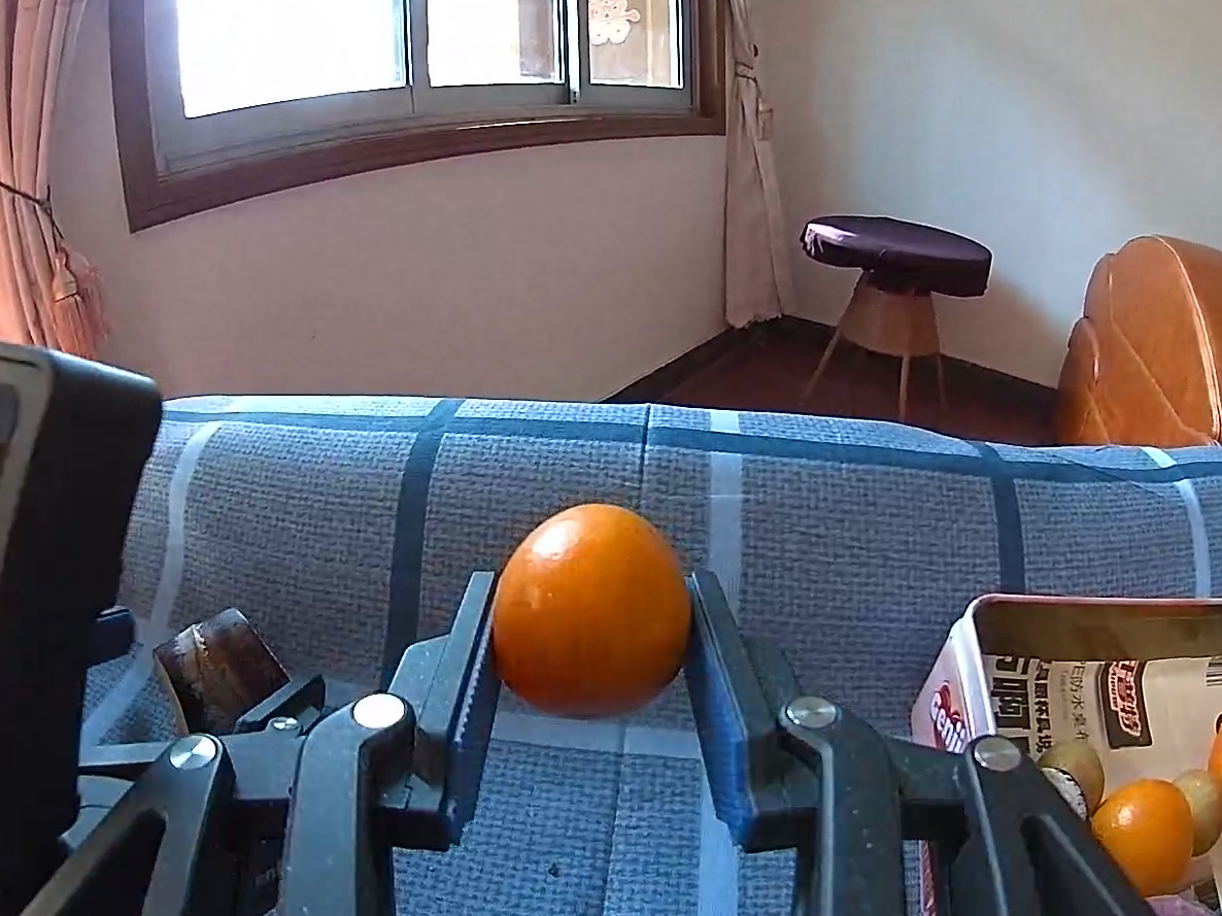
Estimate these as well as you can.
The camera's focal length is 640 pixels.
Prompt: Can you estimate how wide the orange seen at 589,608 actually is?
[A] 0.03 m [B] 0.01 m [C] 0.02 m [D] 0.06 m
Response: A

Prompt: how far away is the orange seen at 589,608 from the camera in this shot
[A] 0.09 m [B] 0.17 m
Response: A

